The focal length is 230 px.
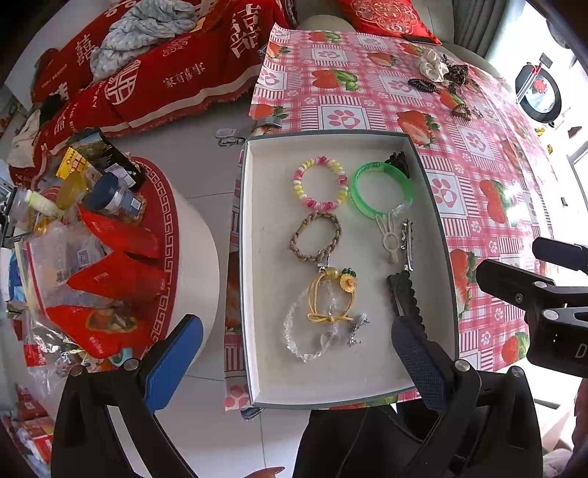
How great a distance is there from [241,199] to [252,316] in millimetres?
119

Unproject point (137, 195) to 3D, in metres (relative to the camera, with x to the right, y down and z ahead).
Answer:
(-0.407, -0.142, 0.467)

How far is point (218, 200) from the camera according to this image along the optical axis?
34.03 inches

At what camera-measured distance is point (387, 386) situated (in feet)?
0.610

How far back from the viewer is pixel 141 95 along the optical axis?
73.1 cm

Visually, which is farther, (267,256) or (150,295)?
(150,295)

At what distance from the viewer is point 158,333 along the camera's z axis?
416mm

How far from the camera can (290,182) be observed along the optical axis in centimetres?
25.8

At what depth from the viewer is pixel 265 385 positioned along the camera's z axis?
0.202 m

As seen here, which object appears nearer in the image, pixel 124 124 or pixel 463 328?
pixel 463 328

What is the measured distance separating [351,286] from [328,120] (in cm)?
23.8

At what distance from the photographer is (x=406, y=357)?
3.43 inches

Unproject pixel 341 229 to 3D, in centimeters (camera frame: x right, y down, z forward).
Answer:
(4.8, -2.3, 23.9)

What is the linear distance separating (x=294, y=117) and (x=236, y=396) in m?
0.366

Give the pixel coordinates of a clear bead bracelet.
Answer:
(308,338)

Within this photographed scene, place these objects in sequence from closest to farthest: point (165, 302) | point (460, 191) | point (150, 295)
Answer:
1. point (460, 191)
2. point (150, 295)
3. point (165, 302)

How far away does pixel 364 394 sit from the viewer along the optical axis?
0.176 metres

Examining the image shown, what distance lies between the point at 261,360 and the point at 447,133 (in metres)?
0.427
